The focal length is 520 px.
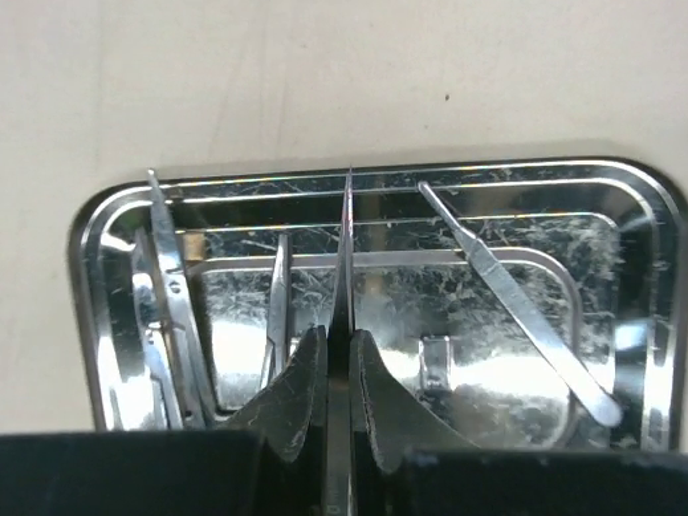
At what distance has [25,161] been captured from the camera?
0.736 ft

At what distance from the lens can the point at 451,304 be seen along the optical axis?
8.22 inches

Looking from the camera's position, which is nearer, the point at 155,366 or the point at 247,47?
the point at 247,47

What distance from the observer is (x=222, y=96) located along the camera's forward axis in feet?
0.686

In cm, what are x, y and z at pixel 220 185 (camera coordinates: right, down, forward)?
(-4.9, -2.9, 21.1)

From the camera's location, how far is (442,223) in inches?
8.04

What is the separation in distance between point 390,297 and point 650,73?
0.410 ft

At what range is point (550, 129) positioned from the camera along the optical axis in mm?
195

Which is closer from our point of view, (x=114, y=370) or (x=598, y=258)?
(x=598, y=258)

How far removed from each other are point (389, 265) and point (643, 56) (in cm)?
11.8

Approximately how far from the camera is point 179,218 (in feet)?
0.714

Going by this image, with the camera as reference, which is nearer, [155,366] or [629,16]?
[629,16]

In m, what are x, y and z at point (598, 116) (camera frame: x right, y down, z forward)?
(0.093, -0.052, 0.192)

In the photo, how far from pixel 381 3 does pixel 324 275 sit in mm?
105

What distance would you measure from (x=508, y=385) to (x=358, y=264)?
79mm

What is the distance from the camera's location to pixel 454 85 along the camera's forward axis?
0.646ft

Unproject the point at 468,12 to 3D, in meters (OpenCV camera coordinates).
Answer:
(0.045, -0.089, 0.193)

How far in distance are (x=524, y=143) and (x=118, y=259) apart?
0.171m

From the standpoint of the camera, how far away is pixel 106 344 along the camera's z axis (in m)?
0.229

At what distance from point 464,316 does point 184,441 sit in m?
0.185

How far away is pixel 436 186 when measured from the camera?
200mm
